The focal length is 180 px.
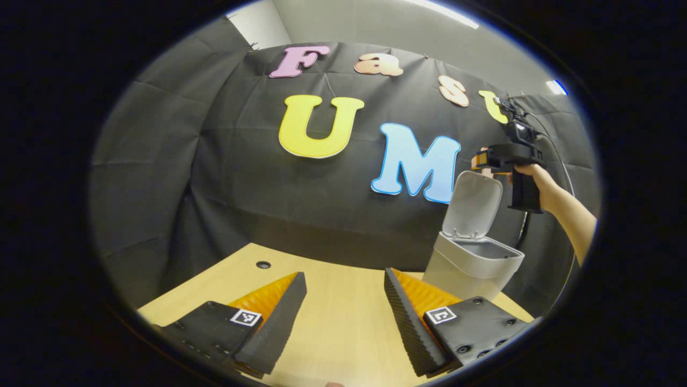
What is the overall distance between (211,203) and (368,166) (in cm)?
80.2

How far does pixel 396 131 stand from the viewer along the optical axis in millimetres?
638

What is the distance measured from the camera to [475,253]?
1.322ft

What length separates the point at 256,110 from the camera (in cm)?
65.7

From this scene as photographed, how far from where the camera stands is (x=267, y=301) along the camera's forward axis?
0.09 m

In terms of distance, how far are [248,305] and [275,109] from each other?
832mm

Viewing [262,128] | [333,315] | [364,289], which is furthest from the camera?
[262,128]

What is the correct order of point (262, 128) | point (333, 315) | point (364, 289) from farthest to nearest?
point (262, 128) > point (364, 289) > point (333, 315)

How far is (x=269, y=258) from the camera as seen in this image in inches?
24.91

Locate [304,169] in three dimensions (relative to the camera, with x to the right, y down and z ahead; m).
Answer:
(-0.151, -0.136, 0.671)

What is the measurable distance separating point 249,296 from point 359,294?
20.28 inches

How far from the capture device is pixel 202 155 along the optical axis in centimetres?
67.7

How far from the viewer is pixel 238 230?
0.71 meters

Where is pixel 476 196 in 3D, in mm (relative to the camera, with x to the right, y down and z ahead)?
(409, -6, 407)

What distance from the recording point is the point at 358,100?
0.64m

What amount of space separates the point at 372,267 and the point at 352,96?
0.87 meters

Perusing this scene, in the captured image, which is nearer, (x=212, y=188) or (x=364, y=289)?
(x=364, y=289)

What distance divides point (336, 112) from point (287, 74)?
41.1 centimetres

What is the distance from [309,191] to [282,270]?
366mm

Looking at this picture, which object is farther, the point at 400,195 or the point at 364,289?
the point at 400,195

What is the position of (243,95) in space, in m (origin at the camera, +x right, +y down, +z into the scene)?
(-0.524, -0.623, 0.650)

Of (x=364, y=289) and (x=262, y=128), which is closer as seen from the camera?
(x=364, y=289)

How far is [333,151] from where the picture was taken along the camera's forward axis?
66.1 cm
